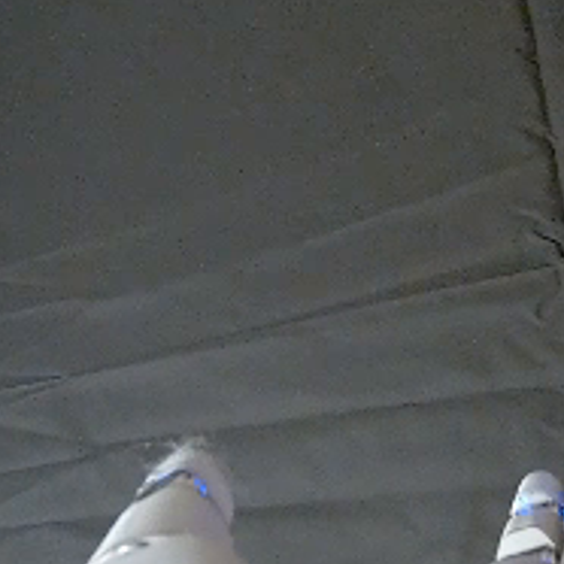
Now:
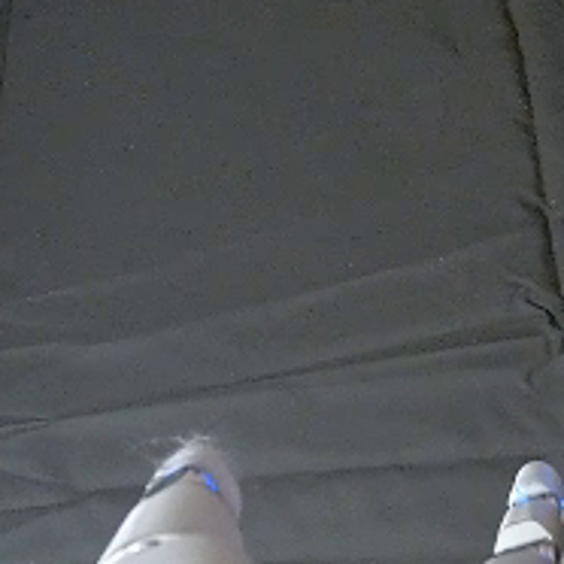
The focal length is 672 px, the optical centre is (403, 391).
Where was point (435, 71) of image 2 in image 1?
[433, 3]
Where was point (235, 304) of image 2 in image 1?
[241, 253]
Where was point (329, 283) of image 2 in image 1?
[334, 226]
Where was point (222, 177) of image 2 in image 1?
[222, 125]
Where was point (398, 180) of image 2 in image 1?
[400, 118]
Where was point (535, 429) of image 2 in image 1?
[546, 360]
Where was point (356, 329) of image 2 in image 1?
[364, 270]
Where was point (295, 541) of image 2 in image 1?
[313, 483]
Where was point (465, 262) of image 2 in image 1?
[471, 197]
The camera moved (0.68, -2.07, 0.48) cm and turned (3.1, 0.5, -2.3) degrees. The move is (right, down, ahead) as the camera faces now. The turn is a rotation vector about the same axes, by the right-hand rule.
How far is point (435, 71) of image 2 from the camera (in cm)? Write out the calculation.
In image 1: (433, 3)
Lens distortion: small, but non-square pixels can throw off triangulation
Depth ≈ 75.8 cm
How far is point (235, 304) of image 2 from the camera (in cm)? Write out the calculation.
In image 1: (241, 253)
Lens distortion: small, but non-square pixels can throw off triangulation
Depth ≈ 78.3 cm
